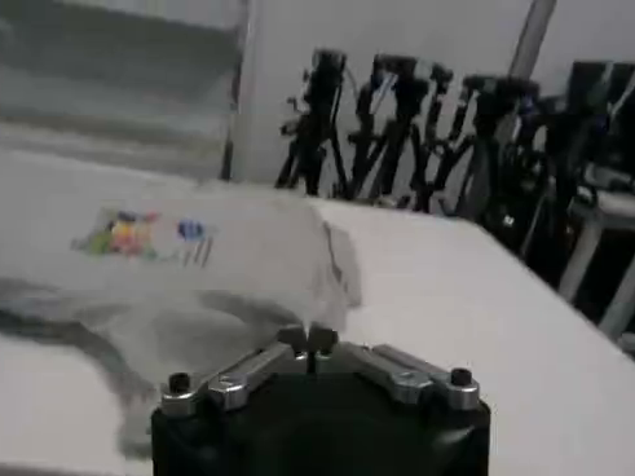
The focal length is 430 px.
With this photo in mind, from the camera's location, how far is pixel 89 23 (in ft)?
4.372

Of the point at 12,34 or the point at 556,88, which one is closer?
the point at 12,34

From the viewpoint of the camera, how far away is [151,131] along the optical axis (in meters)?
1.434

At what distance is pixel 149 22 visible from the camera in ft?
4.496

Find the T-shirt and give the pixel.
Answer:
(71, 238)

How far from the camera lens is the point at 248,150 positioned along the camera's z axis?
1.668m

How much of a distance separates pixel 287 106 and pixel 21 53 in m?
0.898

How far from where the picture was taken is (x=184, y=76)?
1.398 meters

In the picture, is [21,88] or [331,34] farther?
[331,34]

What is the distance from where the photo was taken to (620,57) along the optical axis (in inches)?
71.97

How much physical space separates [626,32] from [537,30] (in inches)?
14.80

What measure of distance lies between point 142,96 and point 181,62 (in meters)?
0.170

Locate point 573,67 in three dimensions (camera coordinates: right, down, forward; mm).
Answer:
(1050, -696, 1810)

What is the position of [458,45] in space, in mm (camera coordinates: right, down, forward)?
(561, -765, 1746)

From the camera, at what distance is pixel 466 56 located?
1.763 metres

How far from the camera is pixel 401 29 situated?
1.687 meters

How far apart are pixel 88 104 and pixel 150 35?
304 millimetres
